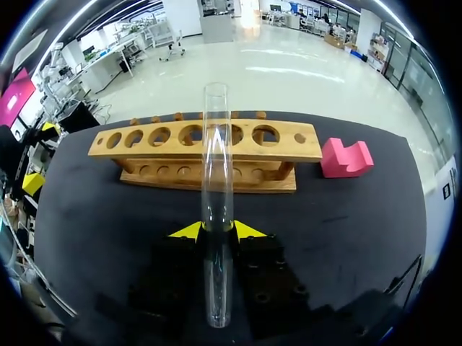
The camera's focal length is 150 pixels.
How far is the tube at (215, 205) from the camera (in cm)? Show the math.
True size ≈ 2.0 cm
Opposite edges: (202, 205), (232, 205)
Apparent size = 232 − 202 = 30 px
Distance = focal length × true size ÷ apparent size = 150 × 2.0 ÷ 30 = 10.0 cm
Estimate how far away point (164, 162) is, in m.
0.192
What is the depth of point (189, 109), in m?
1.506
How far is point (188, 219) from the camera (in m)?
0.169
